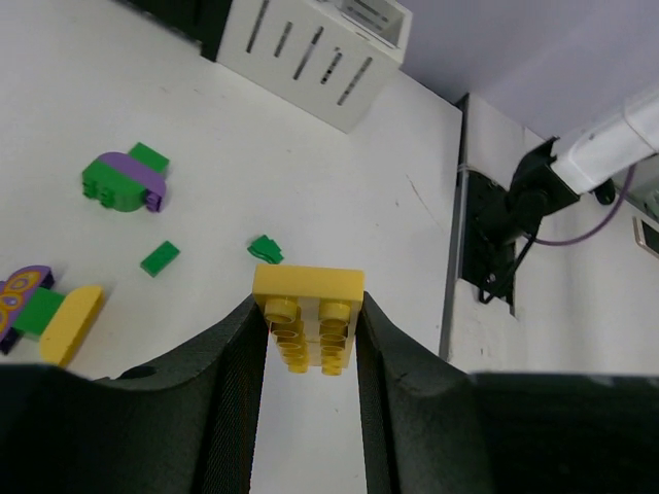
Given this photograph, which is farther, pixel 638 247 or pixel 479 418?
pixel 638 247

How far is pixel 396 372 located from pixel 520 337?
21.33 inches

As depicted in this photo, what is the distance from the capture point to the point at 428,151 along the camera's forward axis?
0.612 m

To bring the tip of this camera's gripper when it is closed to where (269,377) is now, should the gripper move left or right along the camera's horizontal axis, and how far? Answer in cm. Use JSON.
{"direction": "left", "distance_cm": 4.8}

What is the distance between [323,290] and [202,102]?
41.1cm

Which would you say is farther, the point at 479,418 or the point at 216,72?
the point at 216,72

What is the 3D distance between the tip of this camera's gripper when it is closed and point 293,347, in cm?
2.1

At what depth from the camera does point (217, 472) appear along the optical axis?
3.16 inches

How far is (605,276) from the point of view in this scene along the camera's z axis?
2.302 feet

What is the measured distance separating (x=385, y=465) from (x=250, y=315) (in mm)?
58

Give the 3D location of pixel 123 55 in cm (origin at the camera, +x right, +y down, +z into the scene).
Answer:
(-22.4, -21.3, 43.5)

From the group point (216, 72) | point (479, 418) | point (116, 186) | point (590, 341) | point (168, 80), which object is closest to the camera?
point (479, 418)

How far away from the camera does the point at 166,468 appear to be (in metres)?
0.061

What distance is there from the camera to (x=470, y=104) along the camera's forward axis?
2.312 ft

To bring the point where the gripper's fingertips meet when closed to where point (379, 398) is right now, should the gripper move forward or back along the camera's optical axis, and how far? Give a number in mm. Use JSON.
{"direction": "back", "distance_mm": 74}

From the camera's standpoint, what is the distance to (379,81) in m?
0.464

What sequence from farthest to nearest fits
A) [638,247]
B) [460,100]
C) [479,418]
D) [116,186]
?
[638,247] → [460,100] → [116,186] → [479,418]

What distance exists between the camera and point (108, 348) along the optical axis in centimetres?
31.9

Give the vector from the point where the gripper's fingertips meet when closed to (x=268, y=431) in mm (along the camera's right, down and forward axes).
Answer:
(-46, 140, 198)

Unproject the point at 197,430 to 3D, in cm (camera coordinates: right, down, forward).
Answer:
(-2.2, 3.1, 6.8)

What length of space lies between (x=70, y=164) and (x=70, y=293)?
137 mm

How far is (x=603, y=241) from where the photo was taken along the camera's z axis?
0.744 metres

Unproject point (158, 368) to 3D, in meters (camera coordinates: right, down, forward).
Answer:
(-0.033, 0.023, 0.077)

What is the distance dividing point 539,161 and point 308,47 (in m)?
0.297

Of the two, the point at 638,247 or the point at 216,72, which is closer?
the point at 216,72

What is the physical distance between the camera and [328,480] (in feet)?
1.160
